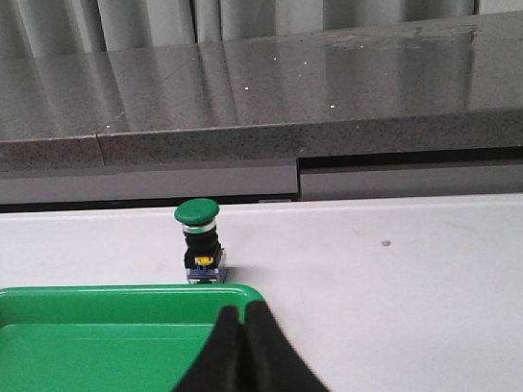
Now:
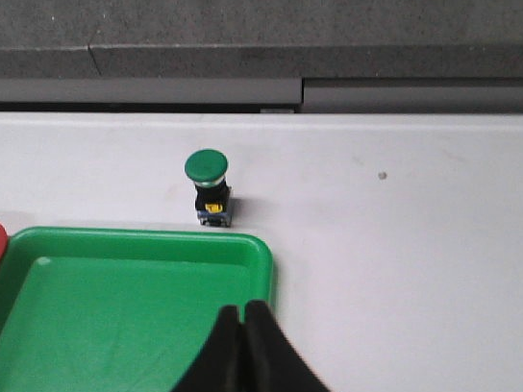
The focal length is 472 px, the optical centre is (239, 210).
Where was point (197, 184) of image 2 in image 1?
[187, 231]
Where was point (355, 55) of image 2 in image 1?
[345, 131]
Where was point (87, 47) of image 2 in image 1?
[95, 136]
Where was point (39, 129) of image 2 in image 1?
[39, 222]
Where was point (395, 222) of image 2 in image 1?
[405, 281]
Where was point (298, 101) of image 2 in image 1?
[295, 190]
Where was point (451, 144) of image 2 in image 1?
[456, 216]
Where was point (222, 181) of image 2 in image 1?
[213, 228]
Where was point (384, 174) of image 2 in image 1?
[387, 242]
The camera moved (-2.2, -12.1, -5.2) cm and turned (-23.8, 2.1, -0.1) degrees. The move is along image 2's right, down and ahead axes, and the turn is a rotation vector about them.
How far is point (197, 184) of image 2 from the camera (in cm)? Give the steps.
Same point in image 1: (187, 231)
Lens distortion: small
Corrected for the turn = (187, 231) rotated by (23.8, -2.1, 0.1) degrees = (165, 26)
Disparity in y = 26 - 184 = -158 px
Pixels from centre = 26 - 210 = -184 px
Depth = (focal length * move down - pixels from centre * move ahead) / disparity = (472 * (-12.1) - (-184) * (-5.2)) / (-158) = (-5711.2 - 956.8) / (-158) = -6668 / (-158) = 42.2 cm
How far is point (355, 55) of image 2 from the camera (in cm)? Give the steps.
Same point in image 1: (345, 131)
Lens distortion: small
Corrected for the turn = (345, 131) rotated by (23.8, -2.1, 0.1) degrees = (344, -98)
Disparity in y = -98 - 55 = -153 px
Pixels from centre = -98 - 210 = -308 px
Depth = (focal length * move down - pixels from centre * move ahead) / disparity = (472 * (-12.1) - (-308) * (-5.2)) / (-153) = (-5711.2 - 1601.6) / (-153) = -7312.8 / (-153) = 47.8 cm
